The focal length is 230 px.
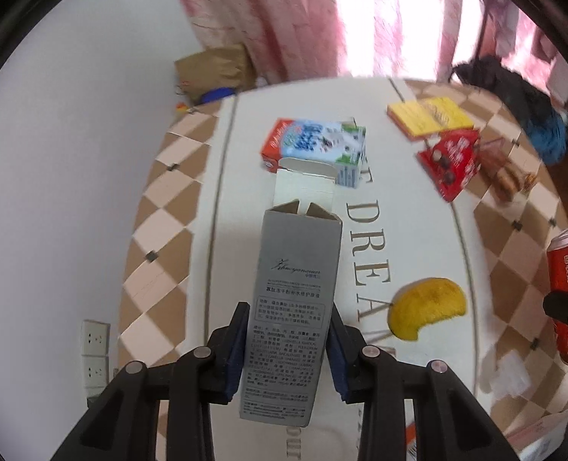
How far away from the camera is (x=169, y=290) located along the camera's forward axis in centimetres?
22.6

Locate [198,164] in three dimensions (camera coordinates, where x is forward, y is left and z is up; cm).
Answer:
(29.5, 11.6, 9.1)

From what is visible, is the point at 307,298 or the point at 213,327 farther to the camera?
the point at 213,327

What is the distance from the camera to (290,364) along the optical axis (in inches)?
3.37

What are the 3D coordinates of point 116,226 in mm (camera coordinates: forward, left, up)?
(495, 436, 18)

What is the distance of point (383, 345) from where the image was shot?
16.2cm

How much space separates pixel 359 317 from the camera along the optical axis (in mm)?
177

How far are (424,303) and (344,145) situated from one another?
0.539 ft

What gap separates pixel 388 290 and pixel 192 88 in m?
1.116

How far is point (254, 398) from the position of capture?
0.083 meters

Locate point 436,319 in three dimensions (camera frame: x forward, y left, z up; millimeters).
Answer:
(148, -124, -69)

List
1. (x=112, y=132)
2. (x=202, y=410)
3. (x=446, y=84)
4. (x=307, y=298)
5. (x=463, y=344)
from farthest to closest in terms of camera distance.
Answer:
1. (x=112, y=132)
2. (x=446, y=84)
3. (x=463, y=344)
4. (x=307, y=298)
5. (x=202, y=410)

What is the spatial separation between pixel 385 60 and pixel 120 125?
0.965m

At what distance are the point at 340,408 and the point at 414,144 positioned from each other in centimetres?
28.8

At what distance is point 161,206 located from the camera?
0.281 metres

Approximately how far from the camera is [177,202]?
0.904 feet

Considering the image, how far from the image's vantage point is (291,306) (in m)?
0.089

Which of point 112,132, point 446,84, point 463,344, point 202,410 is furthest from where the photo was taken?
point 112,132

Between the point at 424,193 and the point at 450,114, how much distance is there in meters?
0.156

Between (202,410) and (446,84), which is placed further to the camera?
(446,84)

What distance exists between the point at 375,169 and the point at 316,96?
16.4 centimetres

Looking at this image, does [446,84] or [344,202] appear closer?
[344,202]

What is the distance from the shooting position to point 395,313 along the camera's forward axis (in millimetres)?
166
